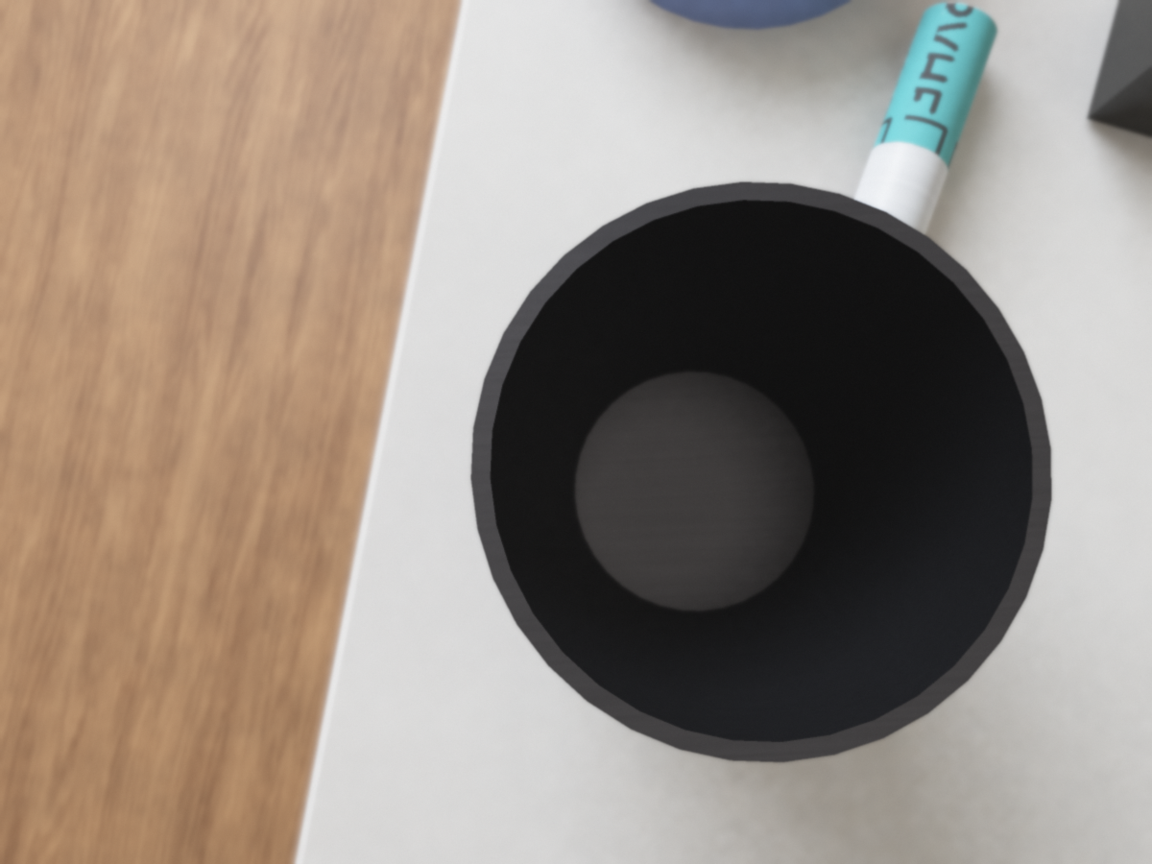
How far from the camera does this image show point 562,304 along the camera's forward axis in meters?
0.168

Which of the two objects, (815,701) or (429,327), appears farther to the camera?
(429,327)

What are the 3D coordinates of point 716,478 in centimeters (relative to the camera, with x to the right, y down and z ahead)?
(3.3, 1.1, 24.5)

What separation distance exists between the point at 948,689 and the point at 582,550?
0.306 feet

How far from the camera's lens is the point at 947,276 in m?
0.162

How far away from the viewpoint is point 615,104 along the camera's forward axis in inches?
10.18

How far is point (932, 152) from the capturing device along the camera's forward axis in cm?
23.9

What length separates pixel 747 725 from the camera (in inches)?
6.35

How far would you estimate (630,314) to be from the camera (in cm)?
19.8

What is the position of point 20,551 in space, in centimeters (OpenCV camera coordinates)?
(-61.0, 13.1, 113.6)

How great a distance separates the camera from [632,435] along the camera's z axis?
0.808 ft

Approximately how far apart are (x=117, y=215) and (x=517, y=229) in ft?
3.504

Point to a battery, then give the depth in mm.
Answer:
[927,112], 240 mm

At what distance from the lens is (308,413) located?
115.3 cm

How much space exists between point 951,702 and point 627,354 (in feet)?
0.375

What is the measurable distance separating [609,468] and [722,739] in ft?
0.326

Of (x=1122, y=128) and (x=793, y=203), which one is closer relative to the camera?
(x=793, y=203)

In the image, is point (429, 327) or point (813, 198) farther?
point (429, 327)
